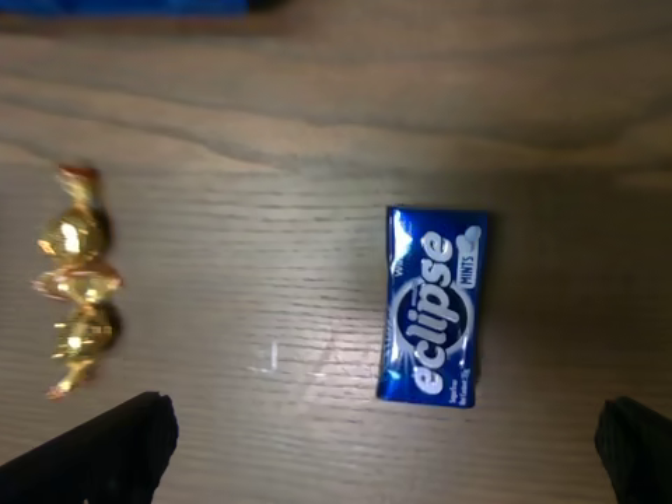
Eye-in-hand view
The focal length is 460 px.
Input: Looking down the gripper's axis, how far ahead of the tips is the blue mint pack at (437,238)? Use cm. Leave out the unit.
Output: 8.1
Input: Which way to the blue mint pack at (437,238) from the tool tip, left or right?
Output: right
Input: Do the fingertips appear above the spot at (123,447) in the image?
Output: yes
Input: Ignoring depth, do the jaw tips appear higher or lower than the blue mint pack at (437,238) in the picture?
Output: lower
